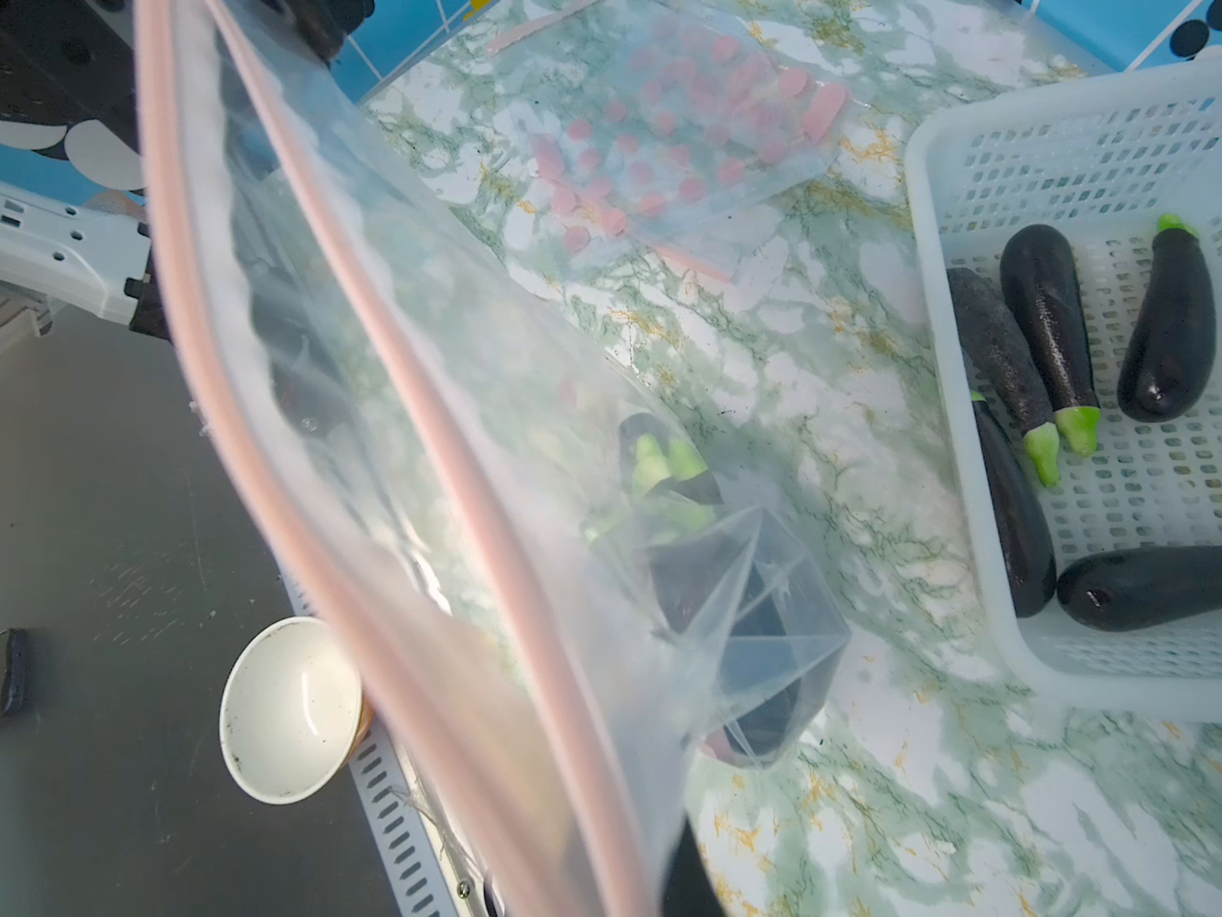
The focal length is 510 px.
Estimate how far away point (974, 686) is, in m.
0.352
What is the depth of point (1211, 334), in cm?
34.4
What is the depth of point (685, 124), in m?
0.505
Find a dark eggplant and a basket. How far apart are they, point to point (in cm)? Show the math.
Dark eggplant: at (1125, 590), depth ≈ 30.6 cm
Basket: at (1191, 141), depth ≈ 34.5 cm
Offset in the image plane ≈ 28.8 cm
Depth offset = 34.5 - 30.6 = 3.9 cm
Distance = √(offset in the image plane² + depth offset²) = √(28.8² + 3.9²) = 29.1 cm
